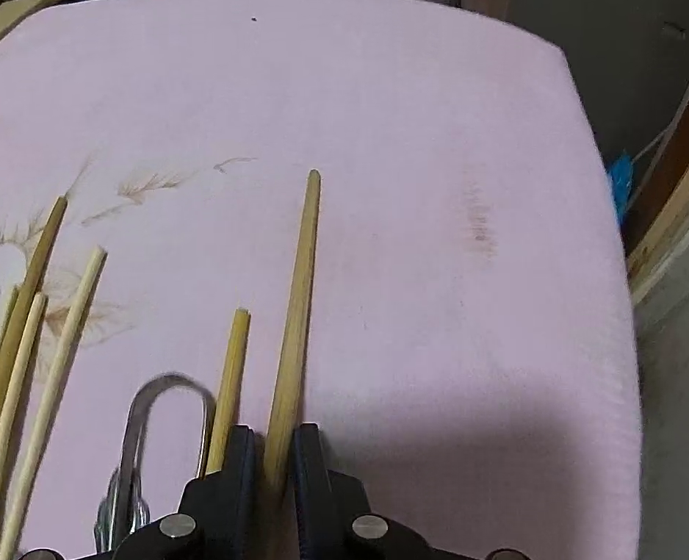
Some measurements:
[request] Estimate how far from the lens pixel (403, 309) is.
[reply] Roughly 5.6 inches.
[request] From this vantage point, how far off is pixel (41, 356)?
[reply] Roughly 5.2 inches.
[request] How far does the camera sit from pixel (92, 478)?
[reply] Roughly 4.4 inches.
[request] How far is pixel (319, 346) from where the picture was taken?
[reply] Roughly 5.3 inches.
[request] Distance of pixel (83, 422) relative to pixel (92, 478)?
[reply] Roughly 0.8 inches.
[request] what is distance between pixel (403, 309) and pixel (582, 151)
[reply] Roughly 5.1 inches.
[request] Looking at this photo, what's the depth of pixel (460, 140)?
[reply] Roughly 7.3 inches.
